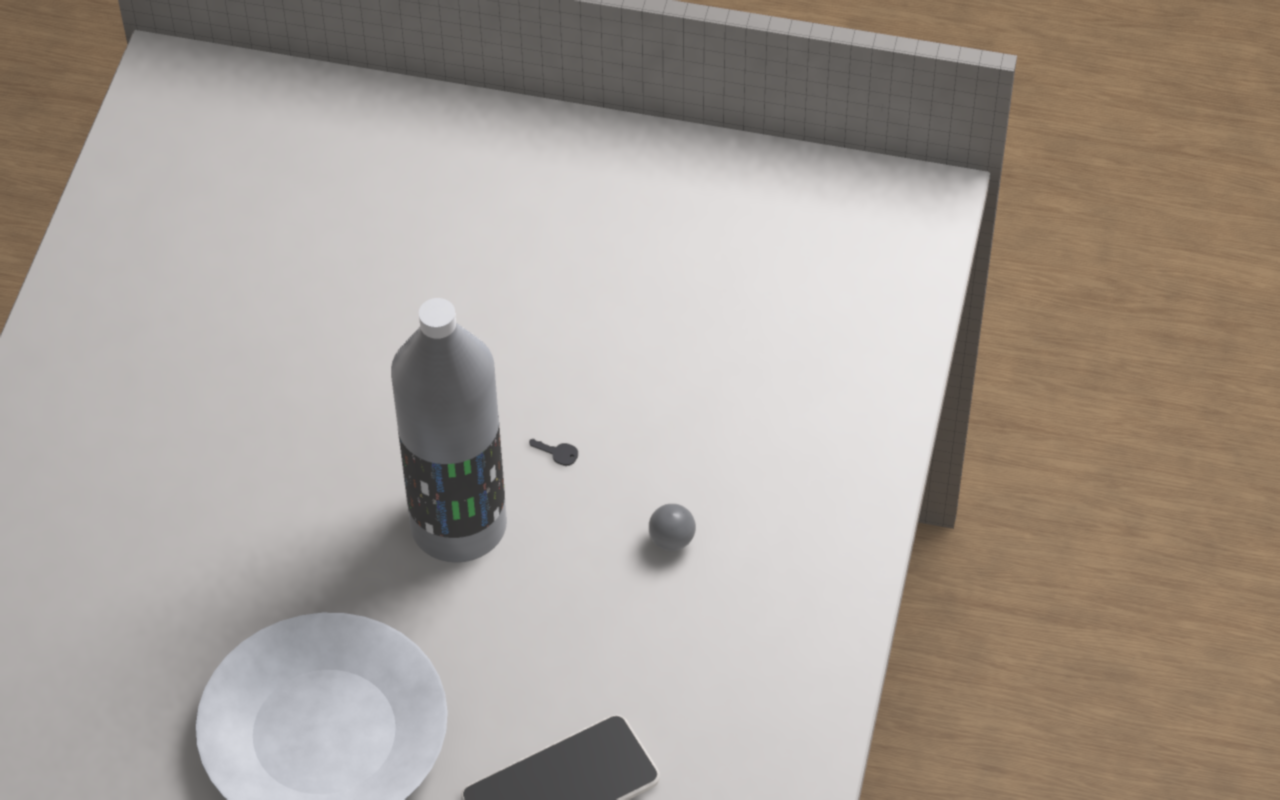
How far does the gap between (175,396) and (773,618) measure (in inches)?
23.81

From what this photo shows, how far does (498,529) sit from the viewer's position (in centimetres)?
276.8

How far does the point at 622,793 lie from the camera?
103.32 inches

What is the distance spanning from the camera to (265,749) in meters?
2.66

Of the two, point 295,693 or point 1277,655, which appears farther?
point 1277,655

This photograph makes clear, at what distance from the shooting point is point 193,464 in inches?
111.76

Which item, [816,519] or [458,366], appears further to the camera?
[816,519]

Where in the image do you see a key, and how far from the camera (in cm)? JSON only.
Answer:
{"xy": [558, 452], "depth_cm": 283.8}

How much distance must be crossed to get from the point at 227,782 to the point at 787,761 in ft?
1.57

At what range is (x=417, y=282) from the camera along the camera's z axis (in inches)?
116.58

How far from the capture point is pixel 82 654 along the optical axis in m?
2.72

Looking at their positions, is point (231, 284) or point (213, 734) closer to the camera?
point (213, 734)

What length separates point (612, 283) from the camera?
9.705ft

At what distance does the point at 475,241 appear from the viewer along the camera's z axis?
299.0 centimetres

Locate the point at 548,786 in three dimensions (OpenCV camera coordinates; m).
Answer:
(-0.078, 0.329, 2.629)

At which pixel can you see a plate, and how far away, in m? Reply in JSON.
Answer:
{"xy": [322, 713], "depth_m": 2.678}

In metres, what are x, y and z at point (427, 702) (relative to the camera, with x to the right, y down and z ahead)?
(-0.184, 0.261, 2.668)

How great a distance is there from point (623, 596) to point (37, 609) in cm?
52.2

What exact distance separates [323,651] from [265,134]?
24.17 inches
